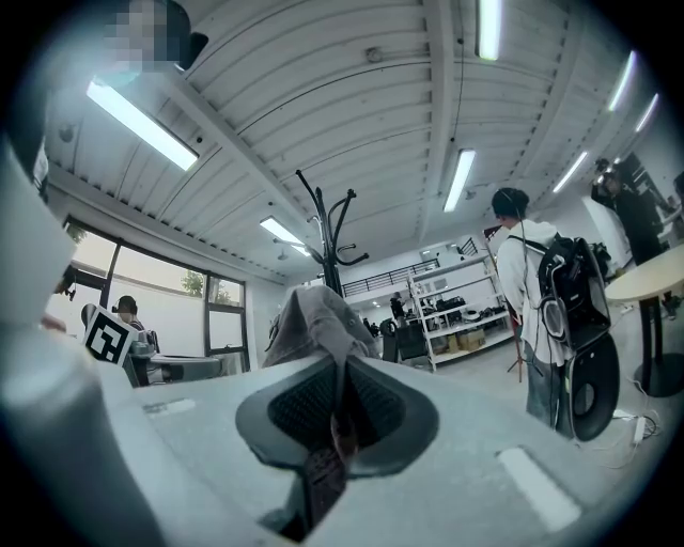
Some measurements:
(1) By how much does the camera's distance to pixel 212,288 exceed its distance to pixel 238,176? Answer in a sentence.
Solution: The offset in depth of pixel 212,288 relative to pixel 238,176 is 1.12 metres.
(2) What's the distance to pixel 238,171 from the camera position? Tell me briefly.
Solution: Pixel 238,171 has a depth from the camera of 1.41 metres.
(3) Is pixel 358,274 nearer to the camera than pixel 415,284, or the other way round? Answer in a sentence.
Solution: Looking at pixel 415,284 and pixel 358,274, what sits nearer the lens is pixel 415,284.
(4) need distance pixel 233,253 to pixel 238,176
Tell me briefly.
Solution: The distance separating pixel 233,253 and pixel 238,176 is roughly 1.78 metres.
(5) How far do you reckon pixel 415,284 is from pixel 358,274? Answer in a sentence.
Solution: In the real scene, pixel 415,284 and pixel 358,274 are separated by 3.59 metres, point to point.
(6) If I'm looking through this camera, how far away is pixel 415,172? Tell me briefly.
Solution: The camera is separated from pixel 415,172 by 1.90 metres.
